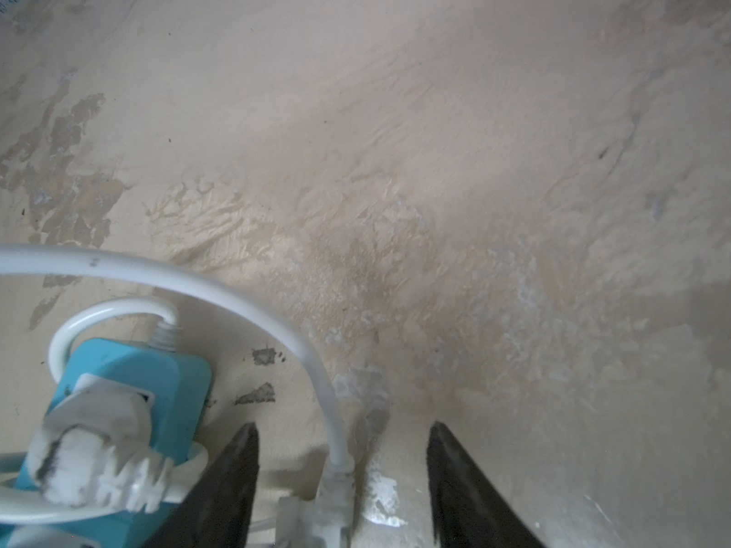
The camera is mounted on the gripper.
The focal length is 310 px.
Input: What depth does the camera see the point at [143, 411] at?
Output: 4.6 inches, roughly.
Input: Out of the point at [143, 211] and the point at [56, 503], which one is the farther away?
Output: The point at [143, 211], by depth.
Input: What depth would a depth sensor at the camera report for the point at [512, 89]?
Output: 5.8 inches.
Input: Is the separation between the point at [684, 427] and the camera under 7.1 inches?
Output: Yes.
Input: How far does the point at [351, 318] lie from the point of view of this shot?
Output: Around 5.7 inches.
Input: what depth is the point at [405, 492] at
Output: Roughly 5.0 inches from the viewpoint.
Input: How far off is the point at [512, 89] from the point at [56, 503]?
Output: roughly 8.8 inches
